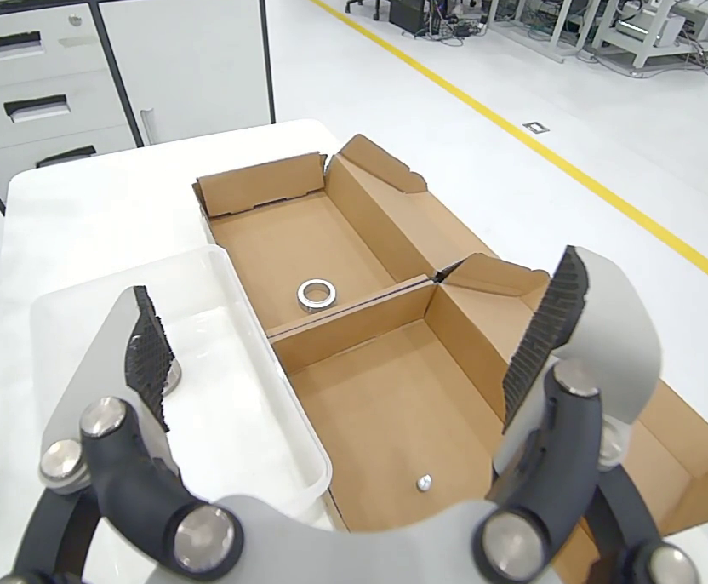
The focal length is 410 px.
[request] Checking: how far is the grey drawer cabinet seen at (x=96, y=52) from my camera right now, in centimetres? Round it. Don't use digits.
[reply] ninety centimetres
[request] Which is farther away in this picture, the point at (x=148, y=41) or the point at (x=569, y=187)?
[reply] the point at (x=569, y=187)
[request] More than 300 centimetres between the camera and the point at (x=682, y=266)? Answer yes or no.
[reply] no
